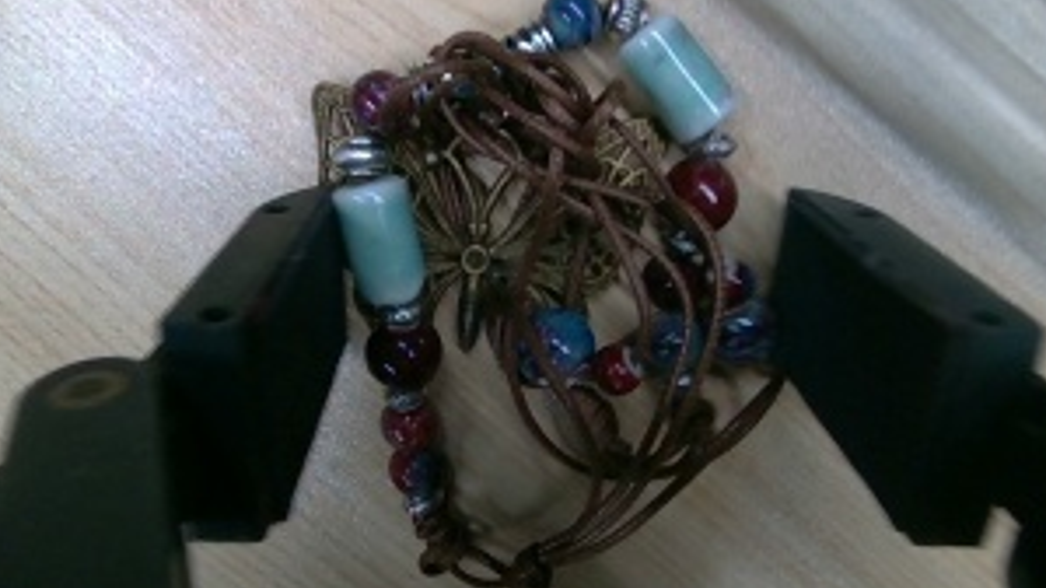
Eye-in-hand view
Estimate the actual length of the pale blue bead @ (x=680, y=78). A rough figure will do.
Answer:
It's about 15 mm long.
